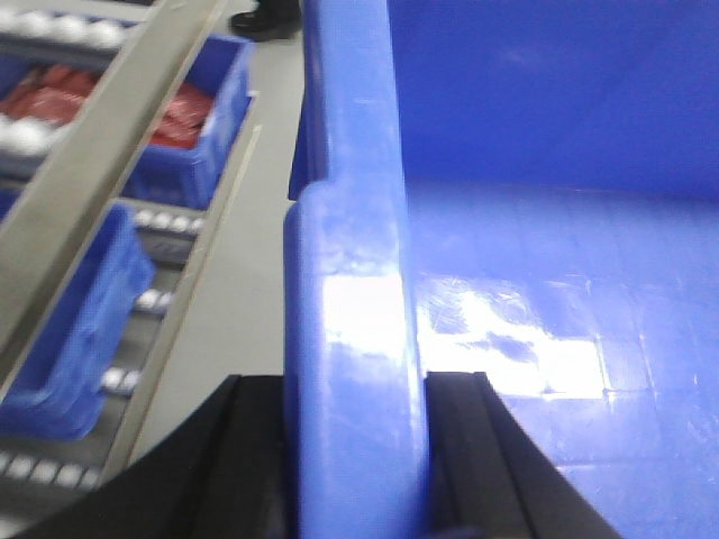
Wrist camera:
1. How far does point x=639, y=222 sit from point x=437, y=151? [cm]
13.8 cm
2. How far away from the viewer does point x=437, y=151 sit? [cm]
30.0 cm
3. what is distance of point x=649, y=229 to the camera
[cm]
33.6 cm
